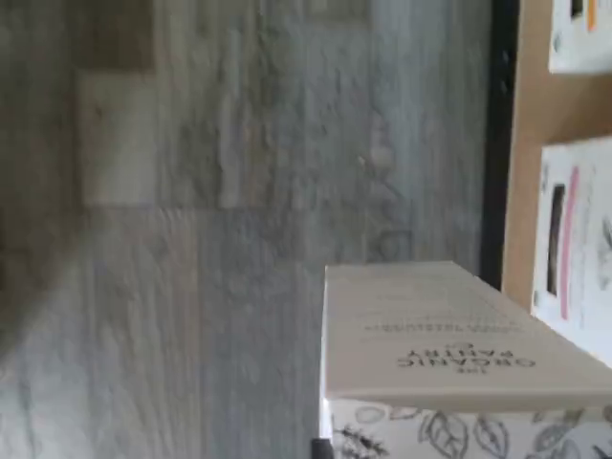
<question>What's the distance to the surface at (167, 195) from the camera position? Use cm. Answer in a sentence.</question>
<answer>The surface at (167, 195) sits about 48.1 cm away.</answer>
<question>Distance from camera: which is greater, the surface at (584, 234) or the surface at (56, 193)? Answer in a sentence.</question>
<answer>The farther one is the surface at (56, 193).</answer>
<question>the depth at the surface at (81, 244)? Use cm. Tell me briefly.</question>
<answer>48.6 cm from the camera.</answer>
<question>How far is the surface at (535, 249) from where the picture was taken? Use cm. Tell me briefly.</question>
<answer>Estimated at 41.1 cm.</answer>
